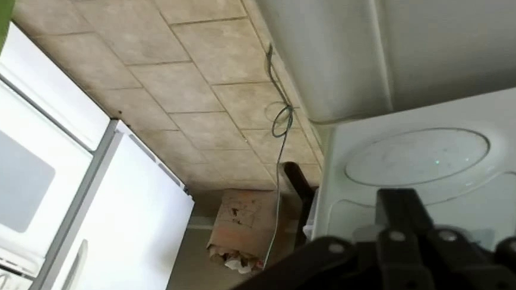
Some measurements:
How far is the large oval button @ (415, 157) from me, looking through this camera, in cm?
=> About 18.9 cm from the camera.
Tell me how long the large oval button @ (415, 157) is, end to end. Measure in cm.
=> Somewhere around 6.3 cm.
